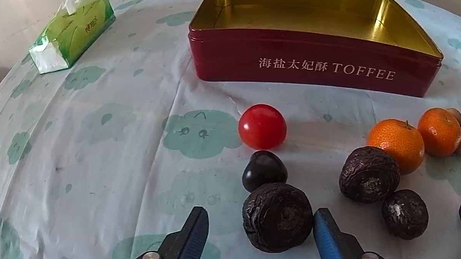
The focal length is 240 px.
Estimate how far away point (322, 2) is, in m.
0.278
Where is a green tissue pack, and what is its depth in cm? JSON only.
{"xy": [85, 15], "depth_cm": 23.6}
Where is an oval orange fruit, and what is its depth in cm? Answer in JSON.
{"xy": [395, 137], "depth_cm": 12.9}
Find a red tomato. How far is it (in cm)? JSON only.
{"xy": [261, 127], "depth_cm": 14.4}
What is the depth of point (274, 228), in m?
0.109
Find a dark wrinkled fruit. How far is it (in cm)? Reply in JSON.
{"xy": [278, 218], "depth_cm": 11.0}
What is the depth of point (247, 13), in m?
0.276
